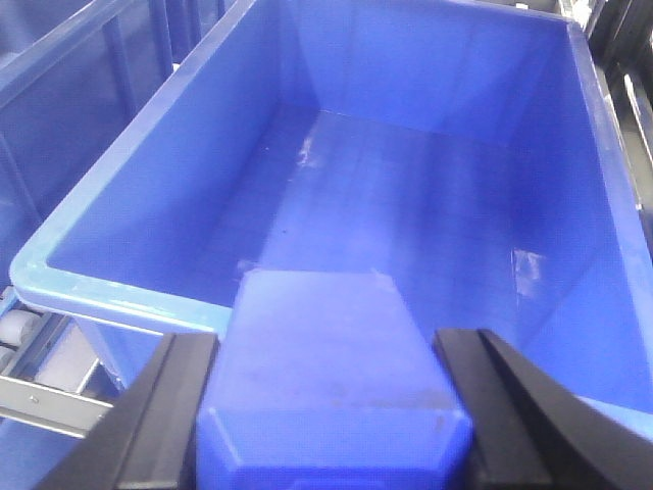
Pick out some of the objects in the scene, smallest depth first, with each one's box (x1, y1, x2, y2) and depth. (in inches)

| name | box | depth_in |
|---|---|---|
| blue plastic bin | [0, 0, 171, 288] | 18.6 |
| blue plastic bin | [11, 0, 653, 411] | 25.2 |

